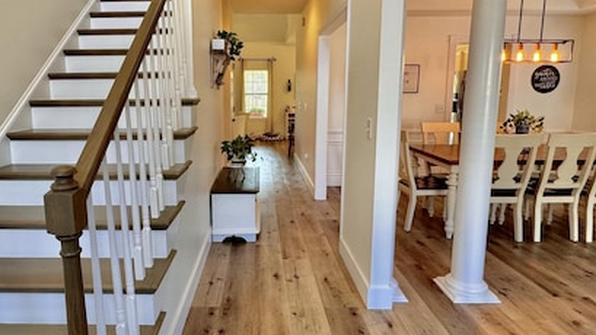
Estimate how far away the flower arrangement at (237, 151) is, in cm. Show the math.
Edge pixels: (220, 149), (253, 149)
Real size ≈ 33.2 cm
Apparent size = 253 − 220 = 33 px
Focal length ≈ 390 px
Distance from the camera = focal length × real size ÷ apparent size = 390 × 33.2 ÷ 33 = 392.4 cm
